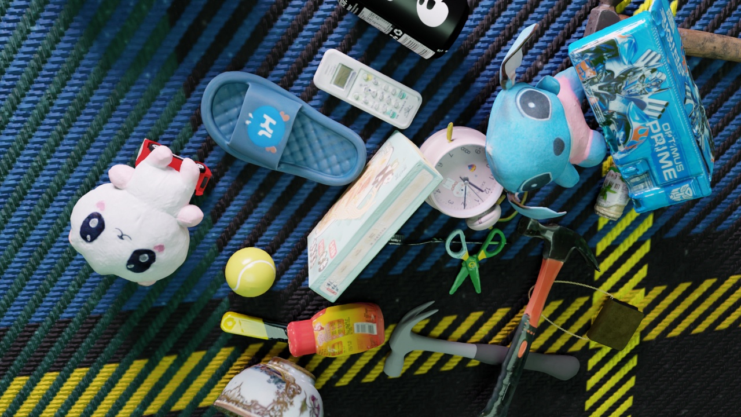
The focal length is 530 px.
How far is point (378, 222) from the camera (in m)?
0.628
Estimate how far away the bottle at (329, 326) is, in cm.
74.9
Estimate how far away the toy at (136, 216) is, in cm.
63.7
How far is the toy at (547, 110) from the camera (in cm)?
63.3
